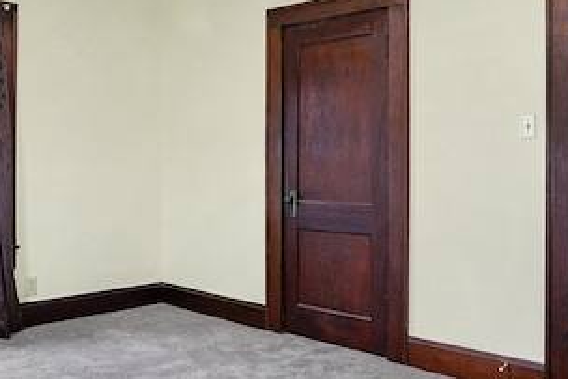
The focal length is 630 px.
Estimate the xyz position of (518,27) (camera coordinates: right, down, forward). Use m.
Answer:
(1.22, -0.86, 3.37)

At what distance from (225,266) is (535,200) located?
7.80 feet

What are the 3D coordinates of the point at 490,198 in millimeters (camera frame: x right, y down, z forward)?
(1105, 43, 3512)

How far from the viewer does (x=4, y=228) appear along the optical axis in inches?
163

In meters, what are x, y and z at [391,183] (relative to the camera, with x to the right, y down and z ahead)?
(0.64, -0.04, 3.87)

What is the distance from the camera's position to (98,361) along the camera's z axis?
146 inches

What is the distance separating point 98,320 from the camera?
4.68 metres

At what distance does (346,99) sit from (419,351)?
1.60 m

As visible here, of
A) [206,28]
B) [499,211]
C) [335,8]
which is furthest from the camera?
[206,28]

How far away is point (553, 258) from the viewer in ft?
10.8

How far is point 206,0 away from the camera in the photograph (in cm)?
494

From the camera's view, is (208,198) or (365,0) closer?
(365,0)

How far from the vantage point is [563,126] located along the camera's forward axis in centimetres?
324

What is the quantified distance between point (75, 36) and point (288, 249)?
2273mm

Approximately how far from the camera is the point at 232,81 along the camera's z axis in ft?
15.6

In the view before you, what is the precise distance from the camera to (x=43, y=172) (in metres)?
4.48

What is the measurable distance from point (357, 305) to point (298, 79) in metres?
1.57

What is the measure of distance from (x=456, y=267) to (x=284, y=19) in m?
2.04

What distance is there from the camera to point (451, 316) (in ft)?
12.0

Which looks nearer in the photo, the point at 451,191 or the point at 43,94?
the point at 451,191

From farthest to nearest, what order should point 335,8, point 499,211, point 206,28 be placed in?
point 206,28, point 335,8, point 499,211

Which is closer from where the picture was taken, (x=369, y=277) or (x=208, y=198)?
(x=369, y=277)

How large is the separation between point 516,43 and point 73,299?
3.48m
